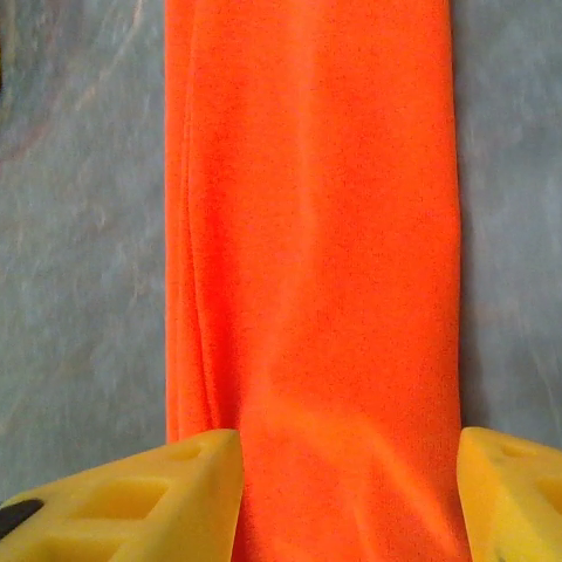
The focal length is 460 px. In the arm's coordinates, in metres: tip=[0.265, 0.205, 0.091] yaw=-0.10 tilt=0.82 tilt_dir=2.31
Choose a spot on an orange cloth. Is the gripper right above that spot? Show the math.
Orange cloth: pixel (313, 217)
Going straight down, the gripper lands at: (490, 392)
Error right in the picture ≈ -0.063 m
Error up in the picture ≈ 0.063 m
Picture right, in the arm's axes = (cos(yaw), sin(yaw)) = (cos(-0.10), sin(-0.10)) = (0.995, -0.100)
Picture up, in the arm's axes = (-sin(yaw), cos(yaw)) = (0.100, 0.995)
Move = error right × picture right + error up × picture up = -0.063 × (0.995, -0.100) + 0.063 × (0.100, 0.995) = (-0.056, 0.069) m
Target = tip + move = (0.265, 0.205) + (-0.056, 0.069) = (0.209, 0.274) m
Distance to move = √((-0.056)² + 0.069²) = 0.089 m
Lined up (within 0.02 m)? 0.089 ≥ 0.02, so no
